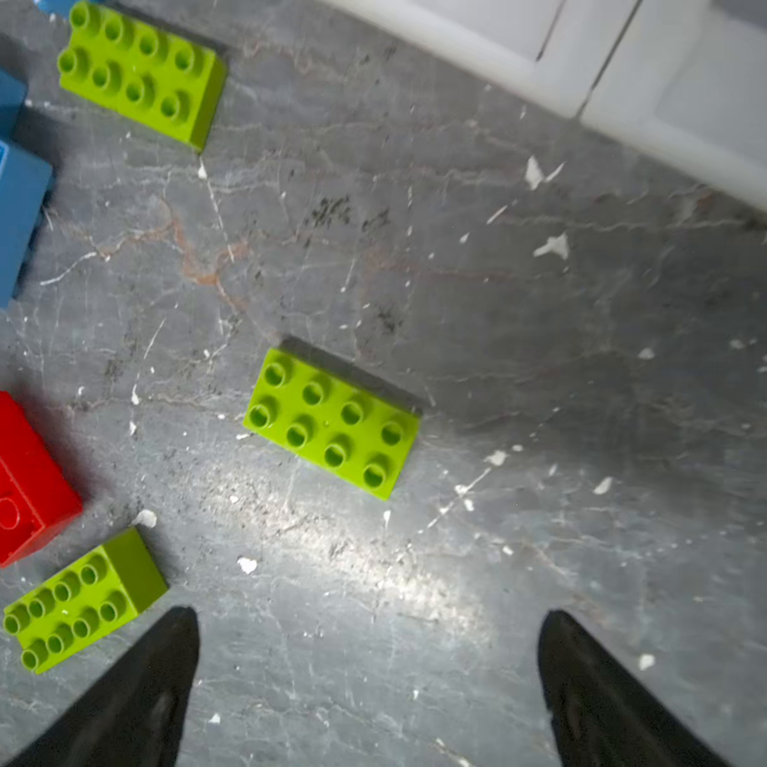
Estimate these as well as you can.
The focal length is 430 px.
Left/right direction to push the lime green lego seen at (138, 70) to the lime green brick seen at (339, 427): right.
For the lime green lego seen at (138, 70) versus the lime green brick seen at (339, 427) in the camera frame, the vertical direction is up.
